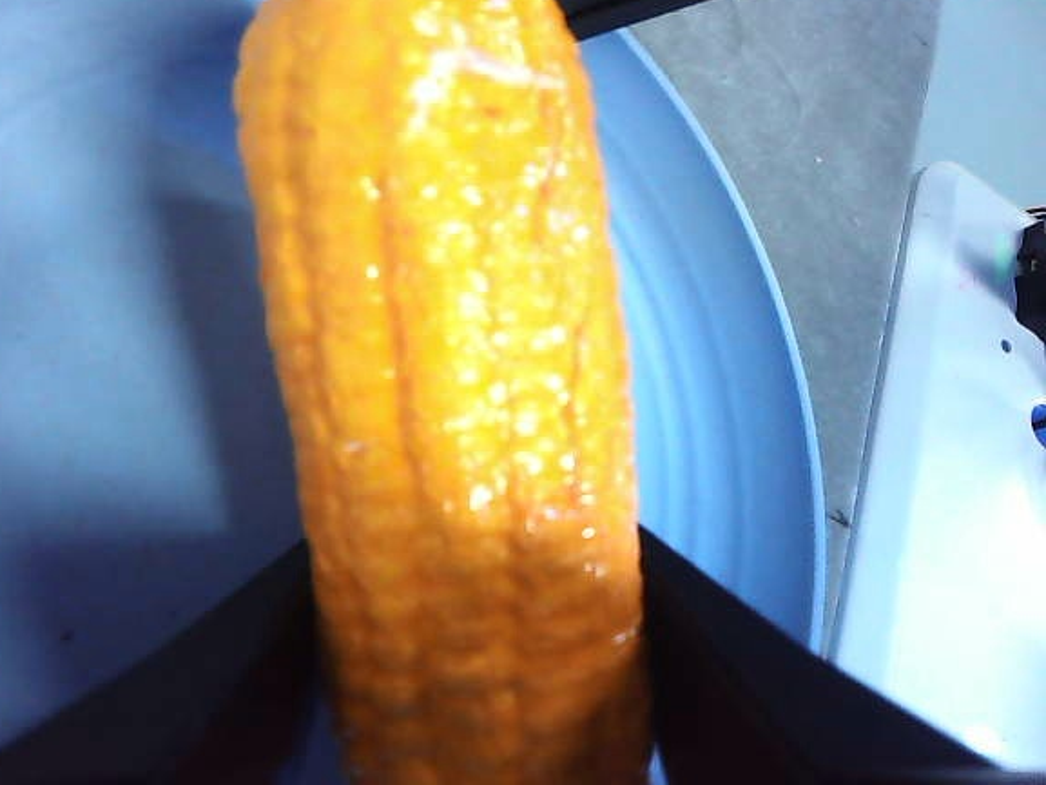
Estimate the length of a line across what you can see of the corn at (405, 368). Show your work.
Actual size ~ 4.4 cm
Edge pixels: (281, 387), (625, 337)
Apparent size = sqrt((625 - 281)**2 + (387 - 337)**2) = 348 px
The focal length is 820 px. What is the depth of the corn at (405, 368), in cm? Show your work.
Depth = focal length * actual size / apparent size = 820 * 4.4 / 348 = 10.4 cm
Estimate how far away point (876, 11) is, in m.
0.391
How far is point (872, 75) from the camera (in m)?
0.377
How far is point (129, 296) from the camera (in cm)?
16.0
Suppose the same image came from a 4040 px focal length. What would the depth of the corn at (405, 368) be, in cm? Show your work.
Depth = focal length * actual size / apparent size = 4040 * 4.4 / 348 = 51.1 cm
